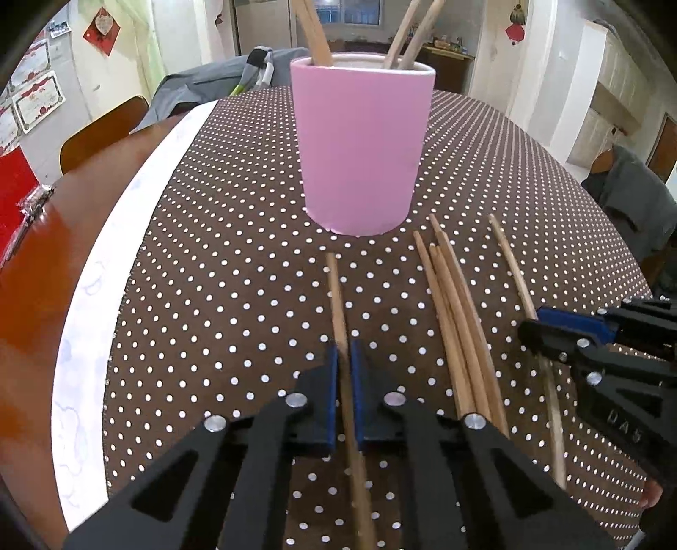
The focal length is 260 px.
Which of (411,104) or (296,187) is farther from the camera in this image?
(296,187)

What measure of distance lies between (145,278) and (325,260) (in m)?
0.13

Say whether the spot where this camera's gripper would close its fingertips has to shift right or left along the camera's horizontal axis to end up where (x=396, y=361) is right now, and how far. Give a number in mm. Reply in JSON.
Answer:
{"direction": "right", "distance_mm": 28}

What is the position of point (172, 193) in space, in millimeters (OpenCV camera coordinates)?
(-163, -88, 204)

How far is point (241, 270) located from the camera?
154 mm

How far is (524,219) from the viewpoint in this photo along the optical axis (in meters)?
0.19

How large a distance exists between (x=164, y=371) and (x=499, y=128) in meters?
0.54

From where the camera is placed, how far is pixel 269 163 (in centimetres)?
22.3

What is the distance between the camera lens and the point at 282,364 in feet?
0.40

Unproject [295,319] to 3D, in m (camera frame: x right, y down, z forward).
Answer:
(-0.024, 0.019, 0.136)

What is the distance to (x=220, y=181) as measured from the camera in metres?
0.21

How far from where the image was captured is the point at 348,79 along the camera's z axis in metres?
0.09

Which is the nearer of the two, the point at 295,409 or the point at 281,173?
the point at 295,409

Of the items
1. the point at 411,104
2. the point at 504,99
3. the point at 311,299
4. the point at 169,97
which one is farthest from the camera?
the point at 504,99

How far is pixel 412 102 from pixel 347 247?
0.314 feet

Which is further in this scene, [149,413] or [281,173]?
[281,173]

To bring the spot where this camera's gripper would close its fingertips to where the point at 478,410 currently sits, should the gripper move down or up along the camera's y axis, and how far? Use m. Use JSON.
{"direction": "down", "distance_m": 0.028}

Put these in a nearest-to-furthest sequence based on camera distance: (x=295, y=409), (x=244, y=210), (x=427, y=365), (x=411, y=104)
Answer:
1. (x=295, y=409)
2. (x=411, y=104)
3. (x=427, y=365)
4. (x=244, y=210)

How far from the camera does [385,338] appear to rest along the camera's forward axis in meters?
0.13

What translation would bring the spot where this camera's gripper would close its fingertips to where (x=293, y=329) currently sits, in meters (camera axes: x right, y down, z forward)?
(-0.024, -0.010, 0.003)

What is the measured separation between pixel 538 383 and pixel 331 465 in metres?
0.12

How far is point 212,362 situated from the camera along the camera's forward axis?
0.12 m

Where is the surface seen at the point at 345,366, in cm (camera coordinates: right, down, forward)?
(0.2, 4.0, 12.1)

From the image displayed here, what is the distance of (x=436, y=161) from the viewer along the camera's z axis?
0.23 meters

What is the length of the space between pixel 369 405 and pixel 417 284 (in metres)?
0.09

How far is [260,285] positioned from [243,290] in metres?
0.01

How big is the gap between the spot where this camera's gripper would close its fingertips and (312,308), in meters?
0.03
